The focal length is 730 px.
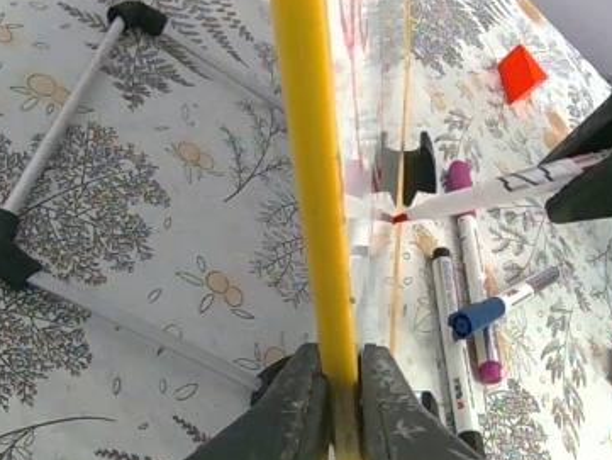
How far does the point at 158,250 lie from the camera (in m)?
0.263

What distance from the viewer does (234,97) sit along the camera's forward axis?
1.115 feet

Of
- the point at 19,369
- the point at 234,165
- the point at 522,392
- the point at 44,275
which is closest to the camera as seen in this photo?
the point at 19,369

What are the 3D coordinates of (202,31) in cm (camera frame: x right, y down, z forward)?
(-4.8, -9.4, 35.4)

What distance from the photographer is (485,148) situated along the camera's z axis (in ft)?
1.557

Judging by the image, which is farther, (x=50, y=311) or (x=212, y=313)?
(x=212, y=313)

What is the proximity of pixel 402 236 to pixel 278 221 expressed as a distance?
3.13 inches

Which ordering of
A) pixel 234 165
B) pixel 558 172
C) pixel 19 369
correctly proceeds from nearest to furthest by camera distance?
pixel 19 369, pixel 558 172, pixel 234 165

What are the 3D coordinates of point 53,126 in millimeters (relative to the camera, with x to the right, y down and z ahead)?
(-89, -36, 265)

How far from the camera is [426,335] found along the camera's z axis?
32.9 cm

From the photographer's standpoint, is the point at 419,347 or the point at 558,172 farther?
the point at 419,347

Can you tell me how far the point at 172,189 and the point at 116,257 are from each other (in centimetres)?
4.3

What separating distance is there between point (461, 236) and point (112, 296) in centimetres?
20.9

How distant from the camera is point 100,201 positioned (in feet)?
0.853

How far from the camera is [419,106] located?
0.452 m

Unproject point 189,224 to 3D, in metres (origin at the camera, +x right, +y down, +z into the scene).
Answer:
(-0.044, -0.002, 0.279)

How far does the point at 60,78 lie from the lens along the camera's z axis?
281 mm

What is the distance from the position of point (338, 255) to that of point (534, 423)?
0.916ft

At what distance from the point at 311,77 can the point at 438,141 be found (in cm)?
36.8

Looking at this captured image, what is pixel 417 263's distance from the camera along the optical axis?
0.356m

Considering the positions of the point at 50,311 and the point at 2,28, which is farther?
the point at 2,28

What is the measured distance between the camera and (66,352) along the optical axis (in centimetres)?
22.0
